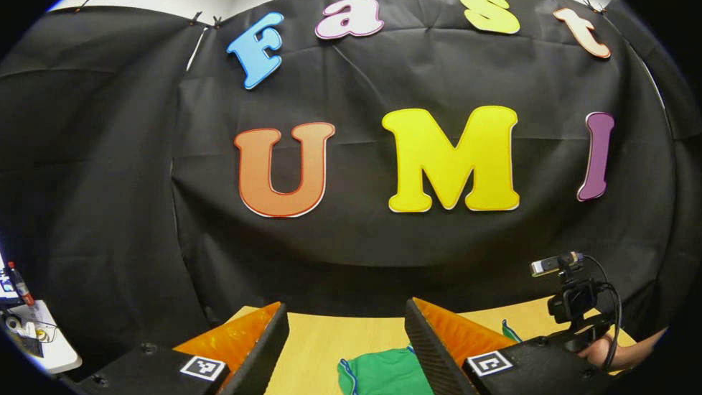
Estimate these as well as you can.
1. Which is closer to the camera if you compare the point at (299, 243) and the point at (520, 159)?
The point at (520, 159)
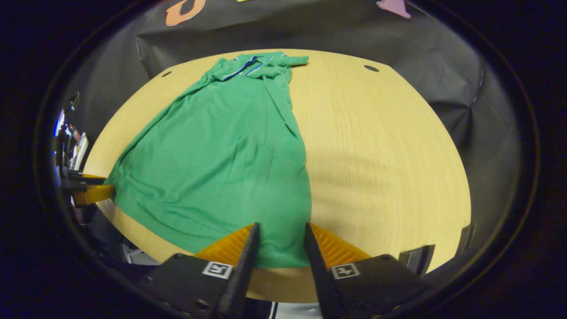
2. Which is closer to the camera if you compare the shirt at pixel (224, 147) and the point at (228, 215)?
The point at (228, 215)
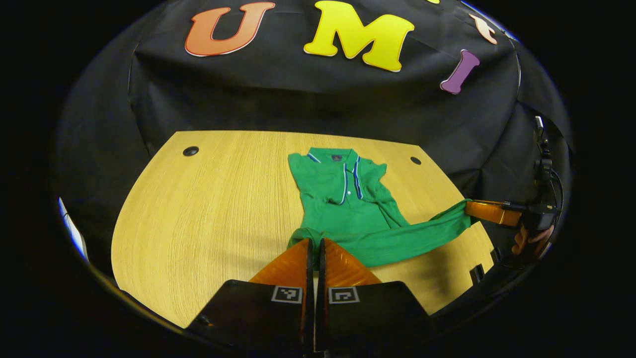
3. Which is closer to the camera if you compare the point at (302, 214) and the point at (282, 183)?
The point at (302, 214)
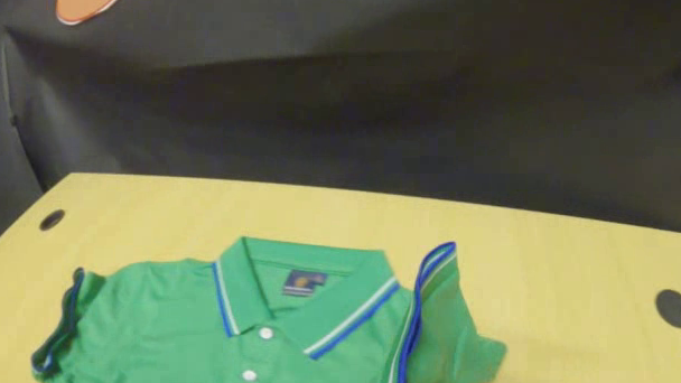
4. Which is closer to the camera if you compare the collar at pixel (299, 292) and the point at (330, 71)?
The collar at pixel (299, 292)
